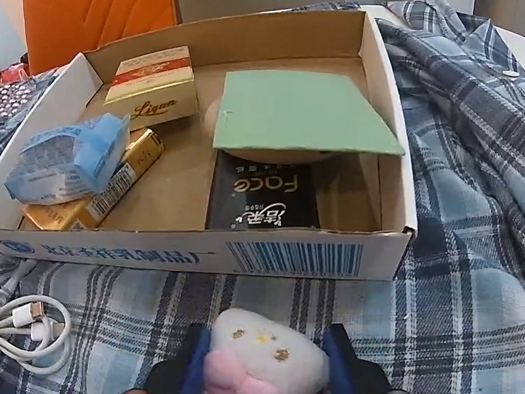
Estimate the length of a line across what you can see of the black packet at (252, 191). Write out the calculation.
Actual size ≈ 4.6 cm
Endpoints: (211, 191), (315, 193)
Size in the image = √((315 − 211)² + (193 − 191)²) = 104 px
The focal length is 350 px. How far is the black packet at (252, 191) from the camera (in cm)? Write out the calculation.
Distance from the camera = focal length × actual size ÷ size in the image = 350 × 4.6 ÷ 104 = 15.5 cm
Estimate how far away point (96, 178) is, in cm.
14.6
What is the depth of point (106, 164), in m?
0.152
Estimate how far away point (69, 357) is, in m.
0.141
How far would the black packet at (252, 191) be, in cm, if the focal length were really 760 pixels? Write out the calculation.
Distance from the camera = focal length × actual size ÷ size in the image = 760 × 4.6 ÷ 104 = 33.6 cm
